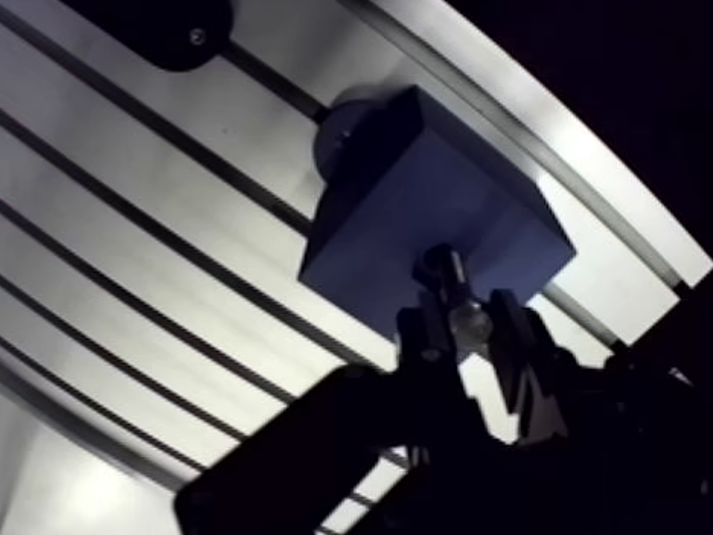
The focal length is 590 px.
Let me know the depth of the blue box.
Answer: 19.4 cm
